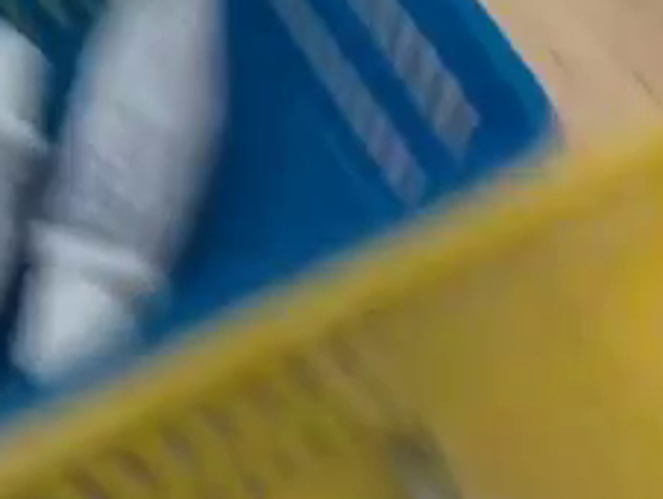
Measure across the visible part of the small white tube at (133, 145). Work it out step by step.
True size ≈ 2.7 cm
Endpoints: (69, 126), (213, 169)
Size in the image = √((213 - 69)² + (169 - 126)²) = 150 px
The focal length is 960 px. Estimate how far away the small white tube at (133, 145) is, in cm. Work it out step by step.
Distance from the camera = focal length × true size / size in the image = 960 × 2.7 / 150 = 17.3 cm
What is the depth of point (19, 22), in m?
0.199
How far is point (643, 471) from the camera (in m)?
0.184
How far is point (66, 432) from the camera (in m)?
0.127
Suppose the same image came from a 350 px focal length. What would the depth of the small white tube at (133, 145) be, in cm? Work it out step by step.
Distance from the camera = focal length × true size / size in the image = 350 × 2.7 / 150 = 6.3 cm
